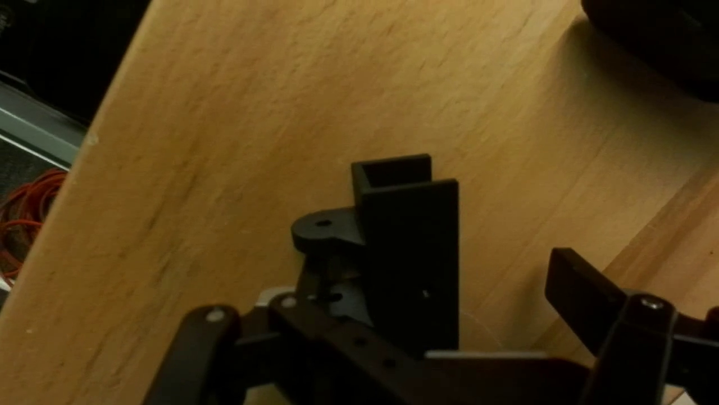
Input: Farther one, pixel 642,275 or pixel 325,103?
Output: pixel 642,275
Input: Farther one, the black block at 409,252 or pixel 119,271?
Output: pixel 119,271
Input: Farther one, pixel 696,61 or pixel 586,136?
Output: pixel 586,136
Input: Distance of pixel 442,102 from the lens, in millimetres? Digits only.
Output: 153
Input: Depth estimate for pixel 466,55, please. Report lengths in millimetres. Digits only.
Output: 147
